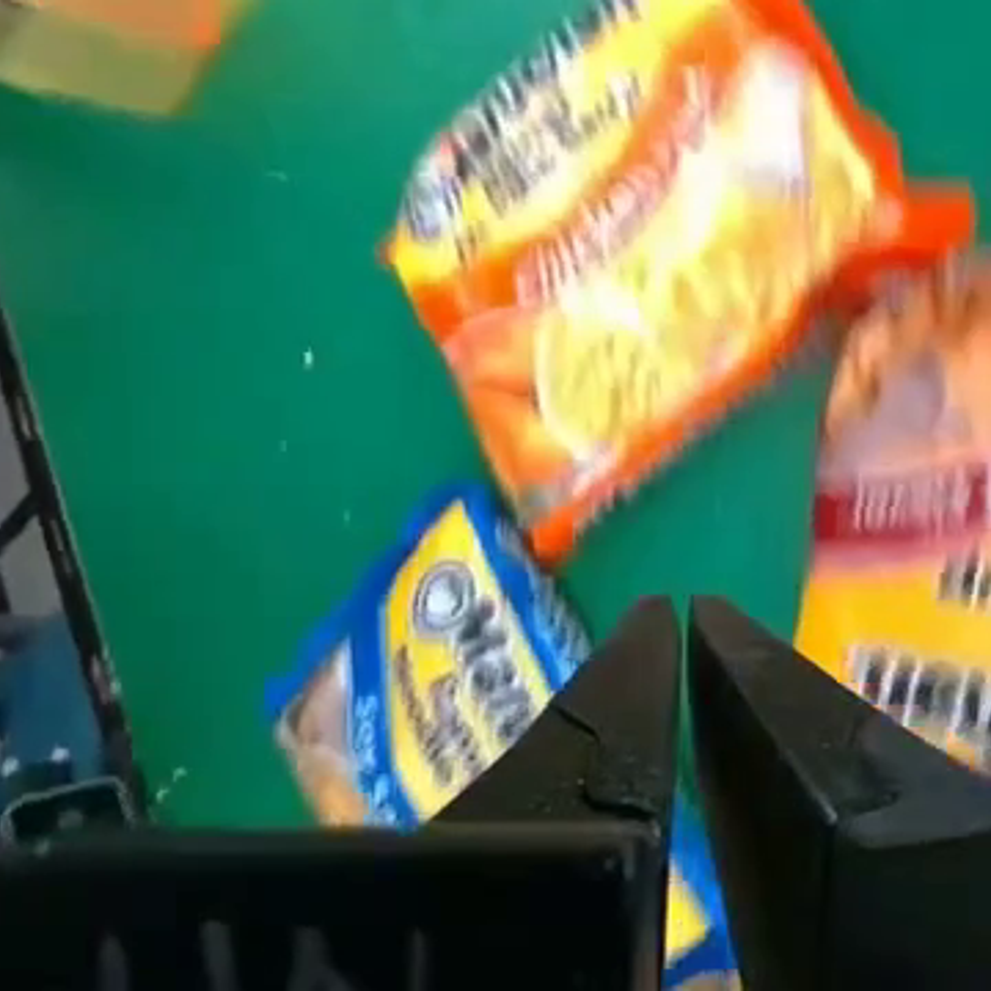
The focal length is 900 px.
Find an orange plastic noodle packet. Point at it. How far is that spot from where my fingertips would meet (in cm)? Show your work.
Where the fingertips would meet: at (696, 649), depth ≈ 10.9 cm
Orange plastic noodle packet: at (656, 196), depth ≈ 21.7 cm
Ahead = object depth - fingertip depth = 21.7 - 10.9 = 10.8 cm
Right of the fingertips ≈ 0.1 cm
Down from the fingertips ≈ -9.1 cm
Straight-line distance = √(ahead² + right² + down²) = √(10.8² + 0.1² + (-9.1)²) = 14.1 cm
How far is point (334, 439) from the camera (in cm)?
31.0
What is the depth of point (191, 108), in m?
0.37
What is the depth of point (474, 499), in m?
0.26
